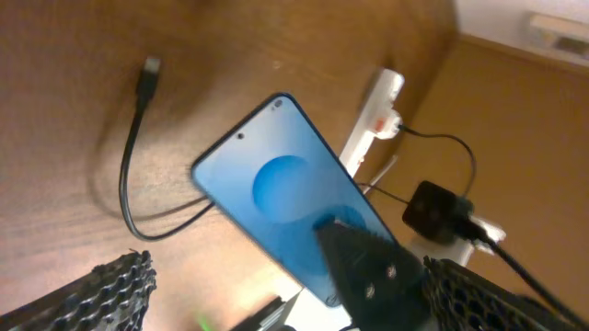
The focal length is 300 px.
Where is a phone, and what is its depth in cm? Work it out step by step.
Position in the image: (271, 174)
Edges: (257, 242), (338, 161)
Size in pixels = sqrt((338 - 257)^2 + (242 - 161)^2) = 115 px
Physical size: about 7.3 cm
Depth = focal length * physical size / size in pixels = 300 * 7.3 / 115 = 19.0 cm
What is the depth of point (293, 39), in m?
0.281
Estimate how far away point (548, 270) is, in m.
0.689
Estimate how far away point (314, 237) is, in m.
0.207
